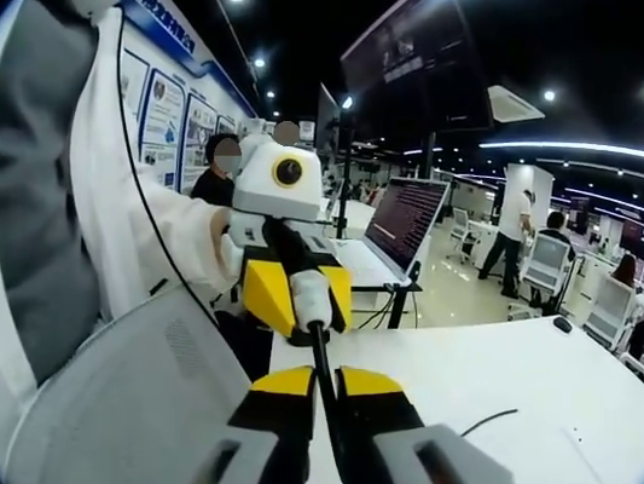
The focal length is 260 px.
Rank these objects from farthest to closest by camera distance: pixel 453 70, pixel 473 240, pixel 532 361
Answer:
pixel 473 240 → pixel 532 361 → pixel 453 70

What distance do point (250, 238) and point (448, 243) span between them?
5.11m

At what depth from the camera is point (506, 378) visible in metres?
0.41

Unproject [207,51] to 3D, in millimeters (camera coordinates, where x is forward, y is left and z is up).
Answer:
(2074, 1323, 2189)

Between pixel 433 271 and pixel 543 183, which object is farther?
pixel 543 183

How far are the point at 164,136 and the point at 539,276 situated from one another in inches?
146.81

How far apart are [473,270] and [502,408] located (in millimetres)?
3945

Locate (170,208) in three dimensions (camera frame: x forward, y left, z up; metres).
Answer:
(0.271, 0.186, 0.043)

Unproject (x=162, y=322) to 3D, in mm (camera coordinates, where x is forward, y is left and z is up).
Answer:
(225, 173, -84)

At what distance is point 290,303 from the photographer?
124 millimetres

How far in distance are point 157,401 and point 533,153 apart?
6.51 metres

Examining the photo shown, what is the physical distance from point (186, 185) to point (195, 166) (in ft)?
0.91

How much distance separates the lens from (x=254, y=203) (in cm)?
20.9

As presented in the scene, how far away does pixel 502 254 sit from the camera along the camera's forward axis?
322.3 cm

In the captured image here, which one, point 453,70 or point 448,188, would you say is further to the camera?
point 448,188

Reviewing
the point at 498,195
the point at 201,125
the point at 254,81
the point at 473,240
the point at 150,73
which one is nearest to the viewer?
the point at 150,73

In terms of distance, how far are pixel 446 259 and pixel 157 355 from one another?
455.1 cm

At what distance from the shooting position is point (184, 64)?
171.3cm

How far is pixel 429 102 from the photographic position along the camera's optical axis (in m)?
0.46

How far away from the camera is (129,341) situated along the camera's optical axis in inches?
6.80

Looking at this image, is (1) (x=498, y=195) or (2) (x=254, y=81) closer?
(2) (x=254, y=81)

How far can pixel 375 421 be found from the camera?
6.2 centimetres

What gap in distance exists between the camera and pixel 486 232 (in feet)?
11.74
